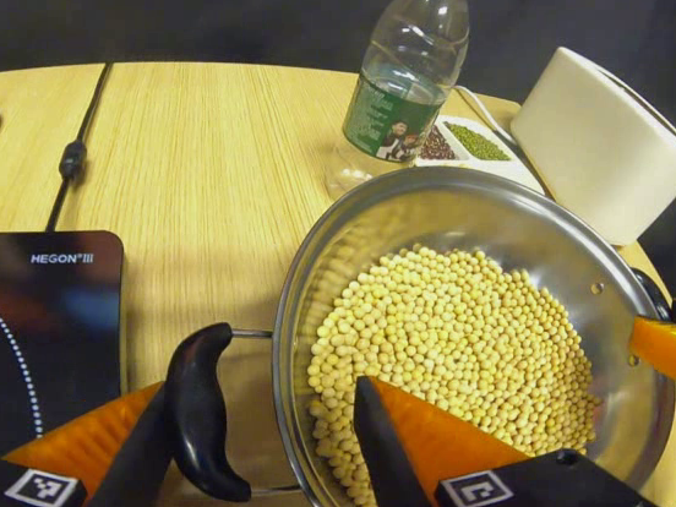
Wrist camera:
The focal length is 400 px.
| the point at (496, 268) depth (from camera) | 11 inches |
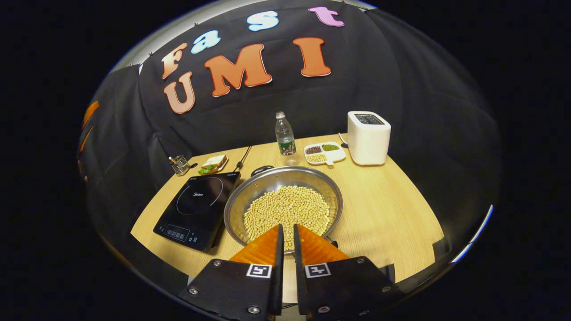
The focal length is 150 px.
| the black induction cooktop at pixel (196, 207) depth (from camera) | 14 inches |
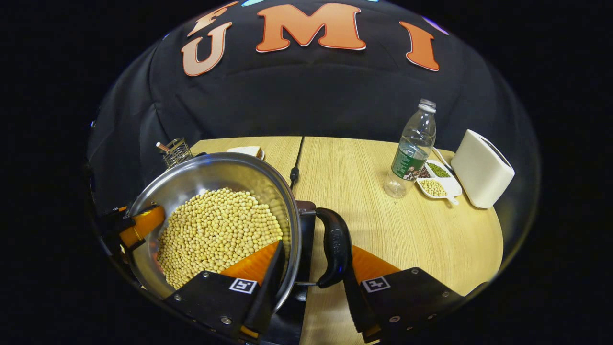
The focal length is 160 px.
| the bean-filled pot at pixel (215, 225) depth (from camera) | 6 inches |
